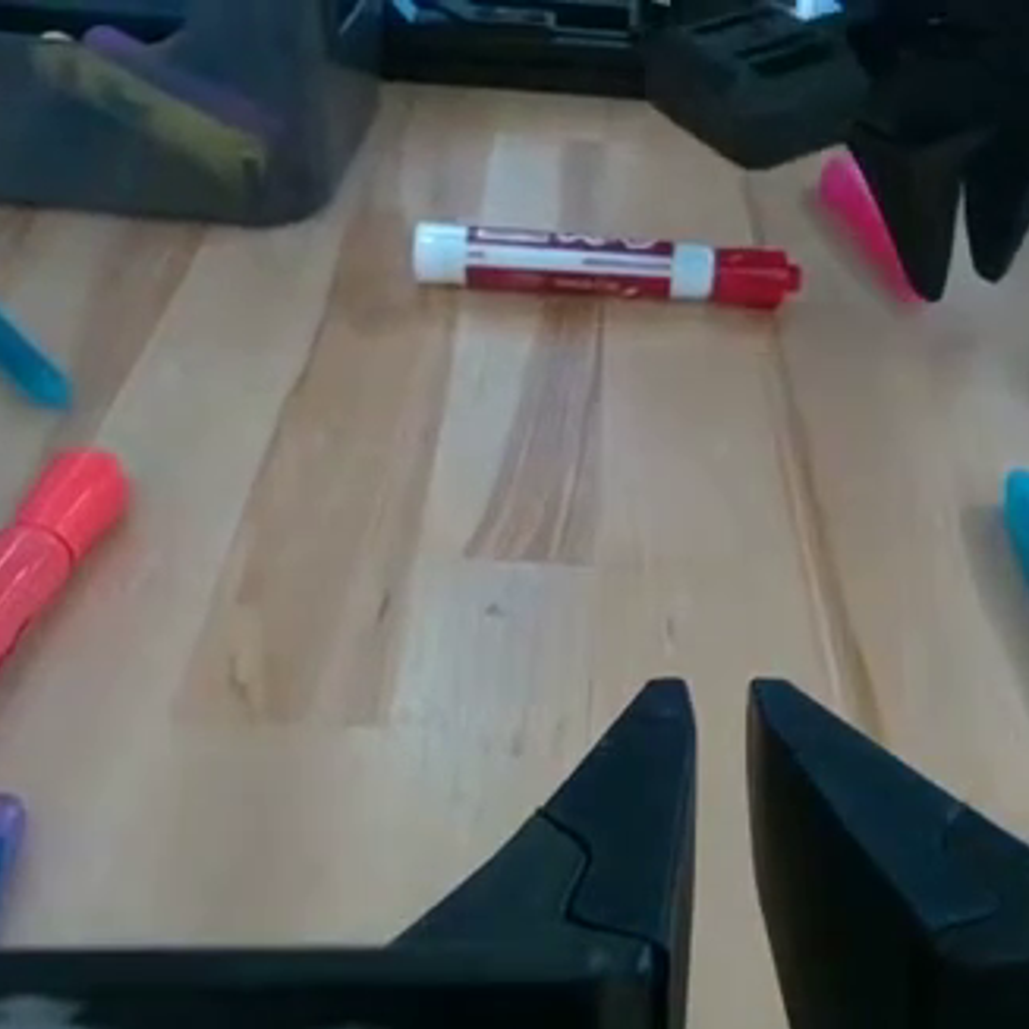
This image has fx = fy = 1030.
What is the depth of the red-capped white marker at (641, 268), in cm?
32.2
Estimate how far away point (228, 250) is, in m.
0.332
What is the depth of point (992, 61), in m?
0.257
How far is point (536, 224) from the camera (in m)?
0.362
